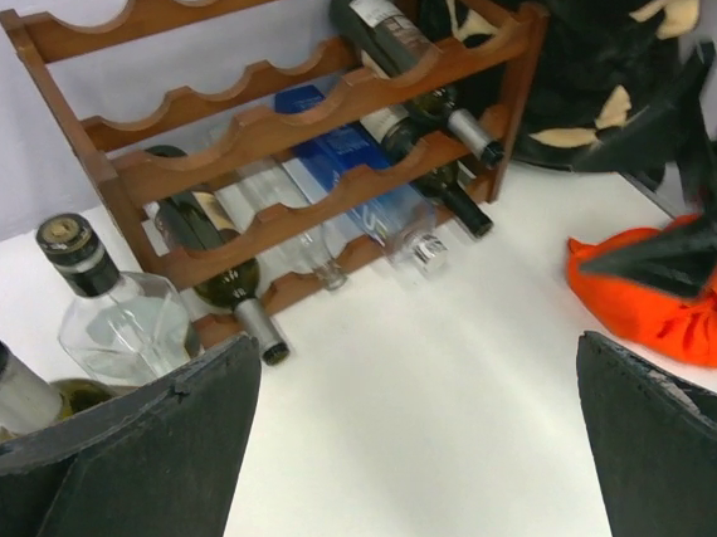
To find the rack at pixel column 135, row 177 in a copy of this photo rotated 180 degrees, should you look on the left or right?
right
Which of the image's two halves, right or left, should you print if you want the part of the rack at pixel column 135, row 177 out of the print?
right
